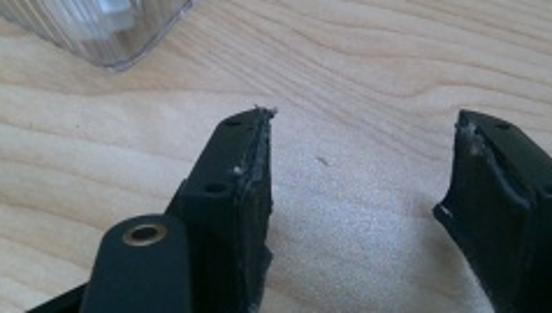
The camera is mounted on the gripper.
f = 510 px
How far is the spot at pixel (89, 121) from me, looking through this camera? 0.130 m.
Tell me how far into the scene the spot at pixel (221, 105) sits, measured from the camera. 0.130 m.
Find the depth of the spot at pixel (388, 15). 0.141 m.
